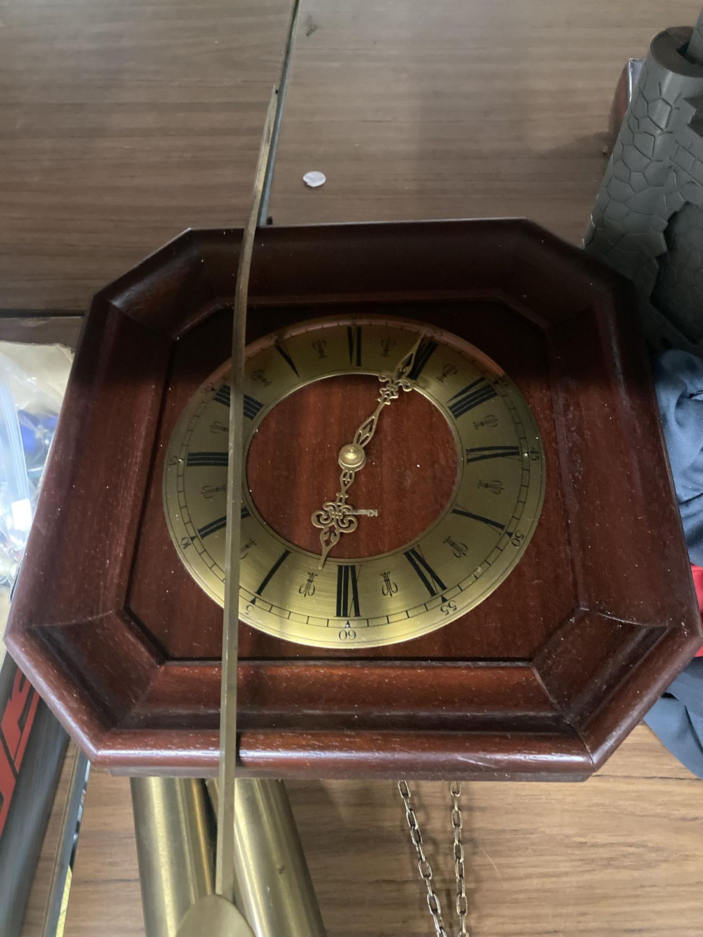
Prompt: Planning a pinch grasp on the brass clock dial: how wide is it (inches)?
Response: 8

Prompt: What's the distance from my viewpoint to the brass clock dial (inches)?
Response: 20

